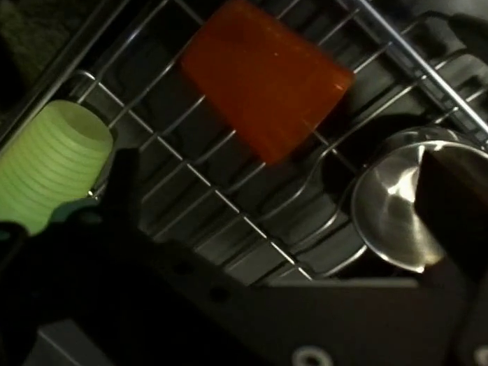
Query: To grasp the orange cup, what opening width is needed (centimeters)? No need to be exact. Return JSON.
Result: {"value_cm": 9}
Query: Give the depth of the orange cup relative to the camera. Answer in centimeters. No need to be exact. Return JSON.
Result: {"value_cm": 29}
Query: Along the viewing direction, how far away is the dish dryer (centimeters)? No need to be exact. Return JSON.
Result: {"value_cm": 40}
